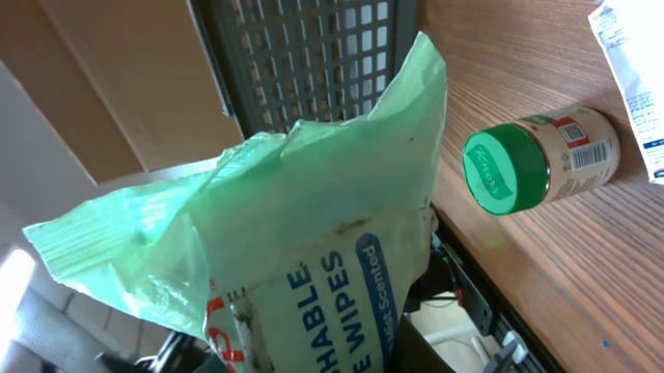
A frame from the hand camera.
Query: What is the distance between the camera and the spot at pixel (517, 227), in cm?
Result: ~36.1 cm
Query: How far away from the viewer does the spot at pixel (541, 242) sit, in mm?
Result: ~332 mm
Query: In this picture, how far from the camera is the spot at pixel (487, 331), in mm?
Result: ~429 mm
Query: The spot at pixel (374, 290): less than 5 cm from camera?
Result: nope
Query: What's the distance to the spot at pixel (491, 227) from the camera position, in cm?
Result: ~41.1 cm
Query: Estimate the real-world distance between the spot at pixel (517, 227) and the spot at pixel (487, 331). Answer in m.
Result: ~0.157 m
